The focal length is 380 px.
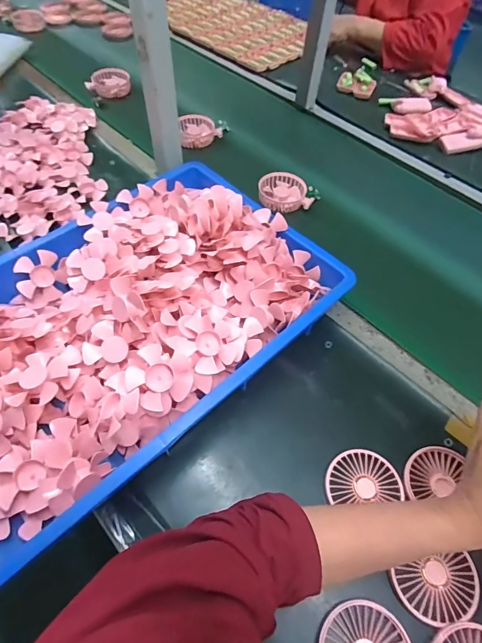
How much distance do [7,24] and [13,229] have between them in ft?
3.12

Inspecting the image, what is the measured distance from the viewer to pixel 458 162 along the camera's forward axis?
0.82 metres

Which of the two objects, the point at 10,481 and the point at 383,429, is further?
the point at 383,429

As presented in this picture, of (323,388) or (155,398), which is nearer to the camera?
(155,398)

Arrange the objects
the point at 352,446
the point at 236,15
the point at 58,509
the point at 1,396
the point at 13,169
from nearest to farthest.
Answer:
the point at 58,509
the point at 1,396
the point at 352,446
the point at 13,169
the point at 236,15

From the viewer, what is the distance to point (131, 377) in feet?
1.38

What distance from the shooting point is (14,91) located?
3.015 feet

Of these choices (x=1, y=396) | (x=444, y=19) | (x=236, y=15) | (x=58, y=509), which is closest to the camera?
(x=58, y=509)

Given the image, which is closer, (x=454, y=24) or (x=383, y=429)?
(x=383, y=429)

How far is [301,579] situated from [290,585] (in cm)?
1.1

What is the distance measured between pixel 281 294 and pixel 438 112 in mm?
776

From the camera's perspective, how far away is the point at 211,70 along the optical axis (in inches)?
39.59

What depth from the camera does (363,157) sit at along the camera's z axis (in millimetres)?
851

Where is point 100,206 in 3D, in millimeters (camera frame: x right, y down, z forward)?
(-217, -177, 582)

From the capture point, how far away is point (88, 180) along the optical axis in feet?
2.43

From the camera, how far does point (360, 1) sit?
1244mm

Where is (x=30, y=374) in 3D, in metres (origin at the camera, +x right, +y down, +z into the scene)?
(-0.249, 0.063, 0.443)

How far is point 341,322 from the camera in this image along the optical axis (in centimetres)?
56.6

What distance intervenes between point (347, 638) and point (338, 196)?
706mm

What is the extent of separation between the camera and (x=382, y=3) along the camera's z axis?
3.658ft

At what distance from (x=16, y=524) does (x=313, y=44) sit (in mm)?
1032

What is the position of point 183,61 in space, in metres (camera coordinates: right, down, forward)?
(-0.154, -0.701, 1.016)

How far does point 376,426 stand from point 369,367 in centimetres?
7.9
